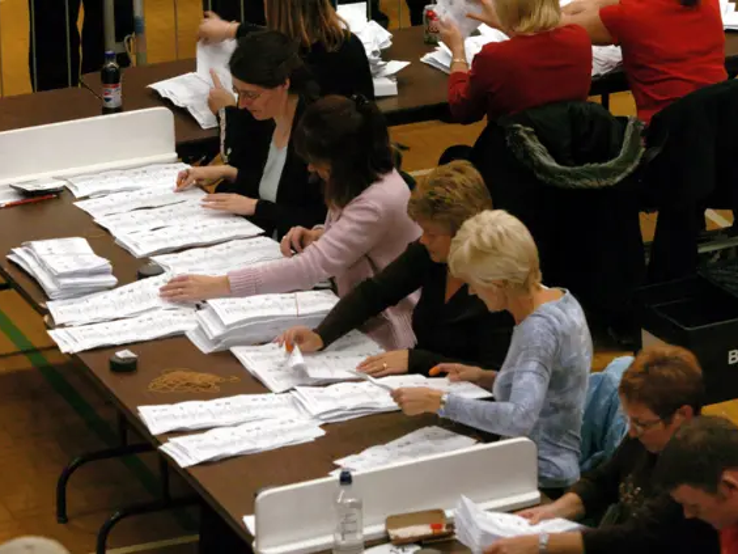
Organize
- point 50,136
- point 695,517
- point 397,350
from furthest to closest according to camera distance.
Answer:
point 50,136 > point 397,350 > point 695,517

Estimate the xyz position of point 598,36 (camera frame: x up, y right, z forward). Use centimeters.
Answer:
(93, 89, 1339)

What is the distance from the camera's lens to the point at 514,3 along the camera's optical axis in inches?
478

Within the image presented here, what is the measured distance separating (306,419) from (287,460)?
40 centimetres

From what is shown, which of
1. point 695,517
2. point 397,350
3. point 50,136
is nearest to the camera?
point 695,517

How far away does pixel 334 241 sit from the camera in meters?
10.4

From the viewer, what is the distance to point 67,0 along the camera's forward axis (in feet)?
55.4

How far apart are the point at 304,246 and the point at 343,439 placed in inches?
88.8

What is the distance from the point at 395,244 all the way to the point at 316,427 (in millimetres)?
1807

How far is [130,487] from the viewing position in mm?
11513

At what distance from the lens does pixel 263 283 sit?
1040cm

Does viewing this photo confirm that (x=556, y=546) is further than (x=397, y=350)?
No

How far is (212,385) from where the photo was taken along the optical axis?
9.35 metres

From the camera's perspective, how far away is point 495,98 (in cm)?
1263

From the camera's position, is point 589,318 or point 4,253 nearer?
point 4,253

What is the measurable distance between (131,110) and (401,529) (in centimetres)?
537

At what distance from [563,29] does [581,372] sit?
3.90 meters

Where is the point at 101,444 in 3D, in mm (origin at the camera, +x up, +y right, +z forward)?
(-584, -933, 12067)

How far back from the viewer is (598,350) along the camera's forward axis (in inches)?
524

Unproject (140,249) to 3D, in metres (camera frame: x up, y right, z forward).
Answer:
(0.09, -0.73, 11.14)

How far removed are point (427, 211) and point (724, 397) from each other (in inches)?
119

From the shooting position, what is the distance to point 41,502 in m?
11.3

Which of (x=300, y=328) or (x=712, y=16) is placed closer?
(x=300, y=328)
